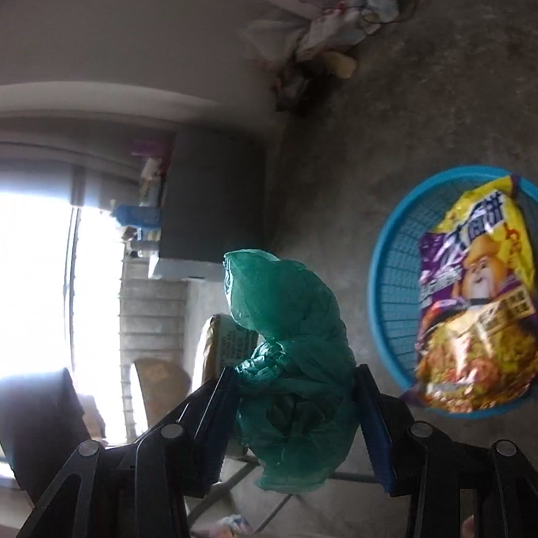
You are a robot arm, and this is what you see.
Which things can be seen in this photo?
A gripper, a knotted plastic bag, a basket, a colourful food packet, a bright window and a bare floor are in view.
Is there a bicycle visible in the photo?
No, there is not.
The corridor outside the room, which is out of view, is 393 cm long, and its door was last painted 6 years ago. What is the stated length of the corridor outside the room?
393 cm.
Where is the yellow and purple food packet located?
In the blue basket.
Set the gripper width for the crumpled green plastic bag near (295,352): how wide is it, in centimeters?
4.9
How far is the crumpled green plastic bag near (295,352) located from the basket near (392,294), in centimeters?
28.2
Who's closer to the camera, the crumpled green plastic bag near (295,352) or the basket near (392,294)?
crumpled green plastic bag
